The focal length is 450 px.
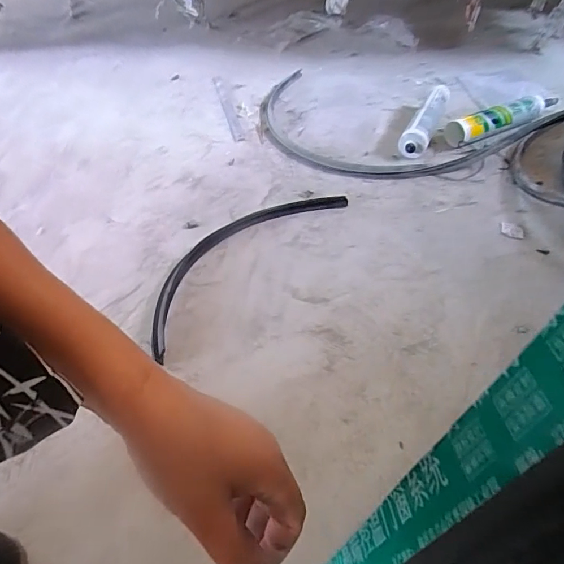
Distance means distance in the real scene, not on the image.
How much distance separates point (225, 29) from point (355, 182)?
0.968 m

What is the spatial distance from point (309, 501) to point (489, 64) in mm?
1187

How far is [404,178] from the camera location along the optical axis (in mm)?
780

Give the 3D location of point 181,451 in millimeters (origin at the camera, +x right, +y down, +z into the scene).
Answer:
(-52, 87, 230)

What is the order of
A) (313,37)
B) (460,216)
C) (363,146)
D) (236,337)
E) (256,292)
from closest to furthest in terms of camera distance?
1. (236,337)
2. (256,292)
3. (460,216)
4. (363,146)
5. (313,37)

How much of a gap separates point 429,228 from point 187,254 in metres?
0.368

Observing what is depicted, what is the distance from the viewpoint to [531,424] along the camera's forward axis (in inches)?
4.93

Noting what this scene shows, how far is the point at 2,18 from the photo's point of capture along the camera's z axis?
4.928 feet

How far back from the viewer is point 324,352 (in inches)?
20.78

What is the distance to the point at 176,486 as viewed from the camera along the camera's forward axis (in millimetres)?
229

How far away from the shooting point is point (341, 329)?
21.77 inches

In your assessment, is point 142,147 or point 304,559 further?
point 142,147

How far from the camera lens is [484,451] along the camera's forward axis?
144 mm

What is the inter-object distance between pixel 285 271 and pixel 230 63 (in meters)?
0.852

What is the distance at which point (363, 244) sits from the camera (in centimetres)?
66.0

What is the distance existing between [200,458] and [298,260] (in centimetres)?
43.3

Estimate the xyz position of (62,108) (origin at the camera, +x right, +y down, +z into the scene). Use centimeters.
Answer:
(-48.2, -38.2, 98.9)

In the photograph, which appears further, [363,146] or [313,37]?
[313,37]

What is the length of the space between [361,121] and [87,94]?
2.025ft

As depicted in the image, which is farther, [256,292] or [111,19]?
[111,19]

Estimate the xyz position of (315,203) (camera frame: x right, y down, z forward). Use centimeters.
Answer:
(5.5, -12.7, 73.1)

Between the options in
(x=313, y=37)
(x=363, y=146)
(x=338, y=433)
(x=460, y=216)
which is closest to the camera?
(x=338, y=433)

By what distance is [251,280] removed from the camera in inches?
24.33
